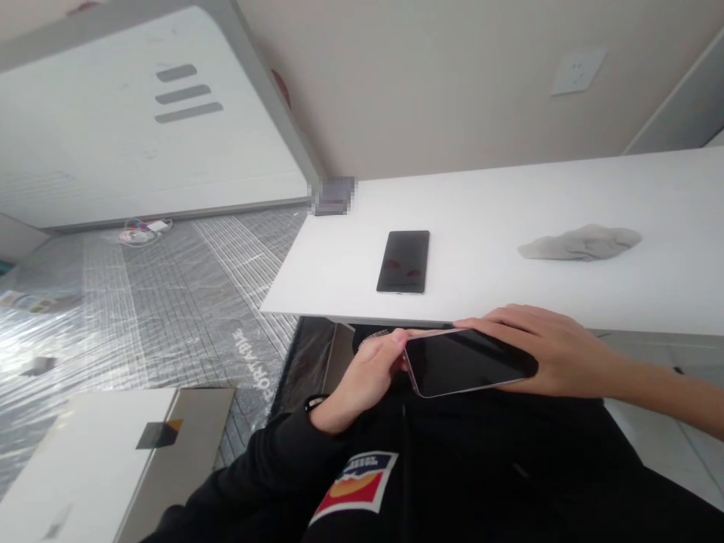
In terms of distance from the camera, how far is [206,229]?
38.52 inches

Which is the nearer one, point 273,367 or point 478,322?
point 478,322

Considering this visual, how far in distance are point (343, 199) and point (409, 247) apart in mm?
255

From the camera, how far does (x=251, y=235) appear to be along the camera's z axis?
86.5cm

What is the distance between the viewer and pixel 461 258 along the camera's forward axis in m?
0.372

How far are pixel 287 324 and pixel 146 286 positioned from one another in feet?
1.974

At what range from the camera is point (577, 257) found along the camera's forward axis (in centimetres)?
31.5

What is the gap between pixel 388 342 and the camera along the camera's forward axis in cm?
23.4

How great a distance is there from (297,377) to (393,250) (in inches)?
17.07

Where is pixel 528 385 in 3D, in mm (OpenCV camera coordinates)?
(152, 138, 206)

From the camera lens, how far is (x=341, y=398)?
0.757 feet

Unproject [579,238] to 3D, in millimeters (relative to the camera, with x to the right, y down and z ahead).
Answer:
(315, -63, 330)

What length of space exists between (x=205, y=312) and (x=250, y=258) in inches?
9.51

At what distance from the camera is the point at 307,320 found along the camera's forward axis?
581 millimetres

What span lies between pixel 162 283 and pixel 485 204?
0.980 meters

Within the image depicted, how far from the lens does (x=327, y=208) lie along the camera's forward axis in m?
0.542

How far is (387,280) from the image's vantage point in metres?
0.368

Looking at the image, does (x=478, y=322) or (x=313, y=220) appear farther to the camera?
(x=313, y=220)

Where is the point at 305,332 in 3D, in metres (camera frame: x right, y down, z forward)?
(-0.131, 0.194, 0.571)

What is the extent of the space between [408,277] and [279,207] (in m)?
0.771
